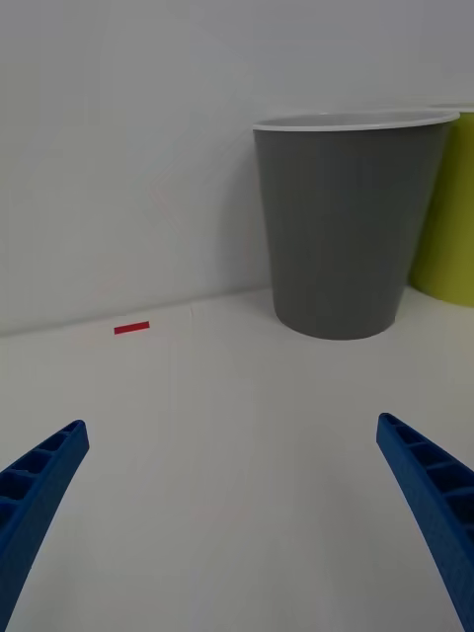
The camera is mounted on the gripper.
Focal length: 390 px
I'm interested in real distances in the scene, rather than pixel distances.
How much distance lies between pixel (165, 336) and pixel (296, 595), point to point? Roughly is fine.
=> 330 mm or so.
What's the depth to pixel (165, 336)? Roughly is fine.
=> The depth is 495 mm.
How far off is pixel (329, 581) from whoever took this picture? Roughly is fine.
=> The camera is 229 mm from pixel (329, 581).
